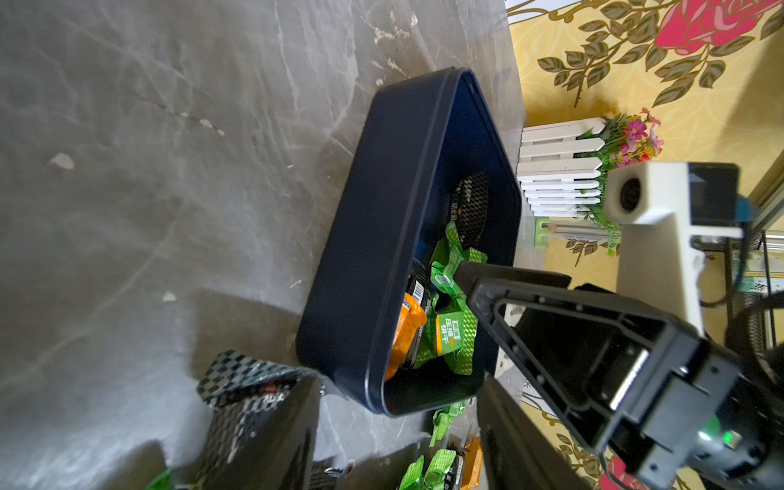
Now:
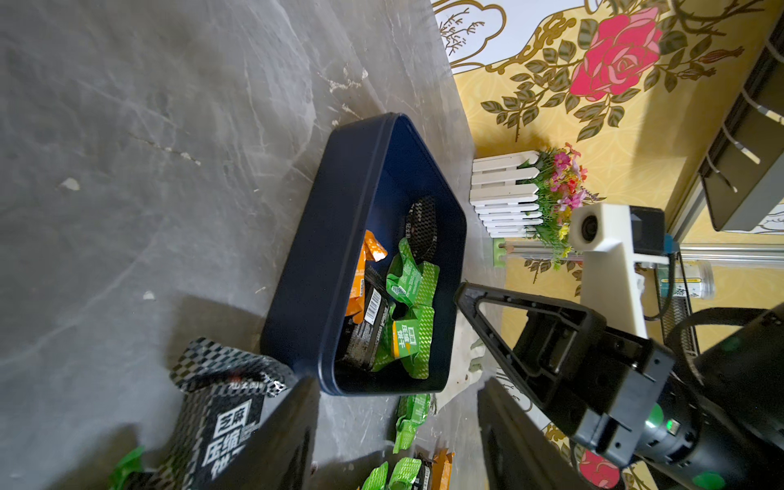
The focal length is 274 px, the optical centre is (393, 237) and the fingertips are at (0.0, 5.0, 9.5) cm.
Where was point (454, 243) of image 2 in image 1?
[505, 226]
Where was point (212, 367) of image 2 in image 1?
[243, 382]
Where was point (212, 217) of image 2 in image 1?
[239, 200]
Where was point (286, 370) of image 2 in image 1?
[325, 381]
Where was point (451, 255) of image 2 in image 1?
[502, 239]
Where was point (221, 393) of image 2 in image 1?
[255, 408]
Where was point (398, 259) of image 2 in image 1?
[443, 245]
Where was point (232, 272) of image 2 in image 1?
[263, 265]
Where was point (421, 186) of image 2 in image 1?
[472, 160]
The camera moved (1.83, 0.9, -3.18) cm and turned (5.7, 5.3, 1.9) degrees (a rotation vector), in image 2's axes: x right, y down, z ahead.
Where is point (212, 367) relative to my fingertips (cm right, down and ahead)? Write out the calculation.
In image 1: (243, 382)
Lens distortion: small
Corrected for the turn = (243, 382) rotated by (-5.7, -5.3, -1.9) degrees = (203, 435)
Shift in y = 435 - 367 = 68 px
Pixels from centre = 435 - 237 = 198 px
Depth = (focal length * move down - pixels from centre * move ahead) / shift = (274 * 0.9 - 198 * (-3.18)) / 68 = (246.6 - (-629.64)) / 68 = 876.24 / 68 = 12.9 cm
Right of the camera: about -8.6 cm
Down from the camera: about 5.8 cm
Offset = (right, down, depth) - fingertips = (-8.6, 5.8, 12.9) - (0.0, 5.0, 9.5) = (-8.6, 0.8, 3.4) cm
Is that point where the fingertips would close? no
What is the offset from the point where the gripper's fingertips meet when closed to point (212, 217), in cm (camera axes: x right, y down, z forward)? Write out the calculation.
In image 1: (239, 200)
Lens distortion: small
Corrected for the turn = (239, 200) rotated by (-5.7, -5.3, -1.9) degrees = (204, 232)
Shift in y = 232 - 217 = 15 px
Pixels from centre = 232 - 237 = -5 px
Depth = (focal length * move down - pixels from centre * move ahead) / shift = (274 * 0.9 - (-5) * (-3.18)) / 15 = (246.6 - 15.9) / 15 = 230.7 / 15 = 15.4 cm
Right of the camera = (x - centre x) * depth / focal length = (212 - 393) * 15.4 / 274 = -10.2 cm
Down from the camera = (y - centre y) * depth / focal length = (217 - 237) * 15.4 / 274 = -1.1 cm
Offset = (right, down, depth) - fingertips = (-10.2, -1.1, 15.4) - (0.0, 5.0, 9.5) = (-10.2, -6.1, 5.9) cm
Is that point where the fingertips would close? no
